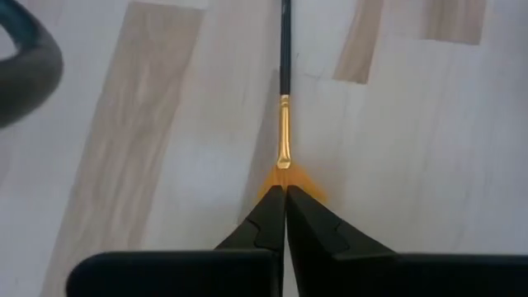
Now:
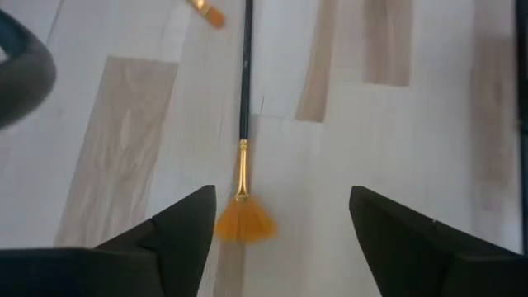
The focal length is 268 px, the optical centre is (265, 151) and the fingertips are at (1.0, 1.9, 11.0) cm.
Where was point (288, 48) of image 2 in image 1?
out of view
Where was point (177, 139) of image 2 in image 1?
[199, 96]
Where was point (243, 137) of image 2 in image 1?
[285, 92]
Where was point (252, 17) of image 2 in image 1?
out of view
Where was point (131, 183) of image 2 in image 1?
[147, 140]
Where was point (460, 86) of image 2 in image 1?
out of view
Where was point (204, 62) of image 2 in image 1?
[234, 9]
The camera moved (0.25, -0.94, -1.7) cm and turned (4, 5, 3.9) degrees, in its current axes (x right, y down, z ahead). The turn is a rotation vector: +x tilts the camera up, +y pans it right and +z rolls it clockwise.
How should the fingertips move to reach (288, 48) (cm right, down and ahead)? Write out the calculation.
Match in image 1: out of view, so can't triangulate
Estimated depth ≈ 15.7 cm
Right of the camera = (x - centre x) · depth / focal length = (288 - 265) · 15.7 / 268 = 1.3 cm
Down from the camera = (y - centre y) · depth / focal length = (48 - 151) · 15.7 / 268 = -6.0 cm
From the fingertips = (right, down, depth) - fingertips = (1.3, -6.0, 15.7) - (1.0, 1.9, 11.0) = (0.3, -7.9, 4.7) cm
Would closing now pinch that exact spot? no
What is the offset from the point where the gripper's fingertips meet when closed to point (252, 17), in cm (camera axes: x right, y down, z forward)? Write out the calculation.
Match in image 1: out of view, so can't triangulate
Estimated depth ≈ 16.2 cm
Right of the camera = (x - centre x) · depth / focal length = (252 - 265) · 16.2 / 268 = -0.8 cm
Down from the camera = (y - centre y) · depth / focal length = (17 - 151) · 16.2 / 268 = -8.1 cm
From the fingertips = (right, down, depth) - fingertips = (-0.8, -8.1, 16.2) - (1.0, 1.9, 11.0) = (-1.8, -10.0, 5.2) cm
Would closing now pinch that exact spot? no
